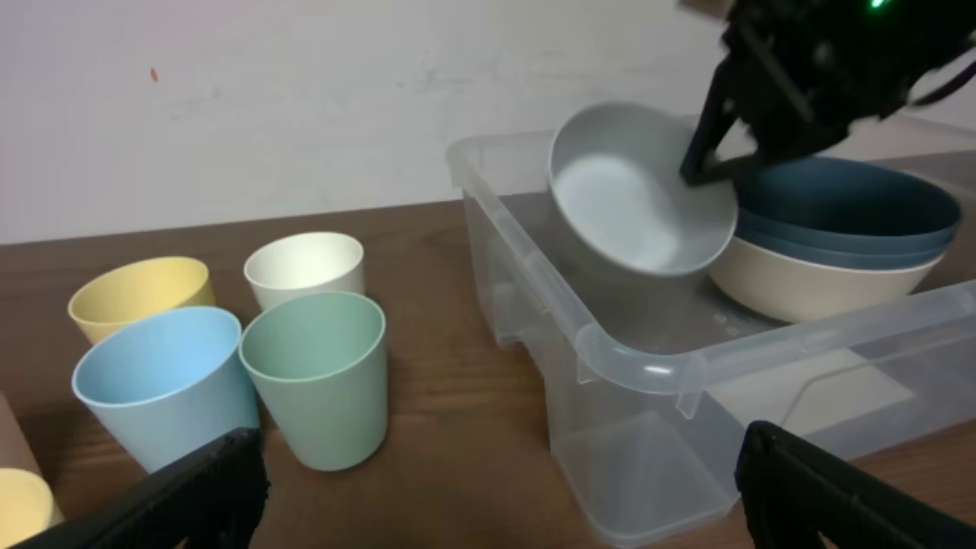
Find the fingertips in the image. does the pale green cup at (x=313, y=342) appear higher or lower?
Higher
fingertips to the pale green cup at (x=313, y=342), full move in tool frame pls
Left 0.110 m, down 0.101 m, forward 0.187 m
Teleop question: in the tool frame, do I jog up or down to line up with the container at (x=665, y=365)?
Down
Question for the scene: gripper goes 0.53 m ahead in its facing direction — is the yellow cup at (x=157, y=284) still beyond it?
Nope
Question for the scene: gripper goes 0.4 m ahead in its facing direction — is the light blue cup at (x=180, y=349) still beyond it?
Nope
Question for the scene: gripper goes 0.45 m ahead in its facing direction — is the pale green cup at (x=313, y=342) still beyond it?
Nope
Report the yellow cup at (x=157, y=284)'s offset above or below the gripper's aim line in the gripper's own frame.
Down 0.081 m
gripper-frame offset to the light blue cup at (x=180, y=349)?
Left 0.183 m, down 0.095 m, forward 0.170 m
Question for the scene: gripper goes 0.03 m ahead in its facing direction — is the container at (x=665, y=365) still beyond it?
Yep
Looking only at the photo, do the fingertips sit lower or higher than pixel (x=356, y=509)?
Higher
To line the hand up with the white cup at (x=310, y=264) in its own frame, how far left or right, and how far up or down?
Left 0.133 m, down 0.081 m
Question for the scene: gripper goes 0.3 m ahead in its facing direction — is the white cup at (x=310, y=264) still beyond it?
Nope
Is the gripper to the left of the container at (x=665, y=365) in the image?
Yep
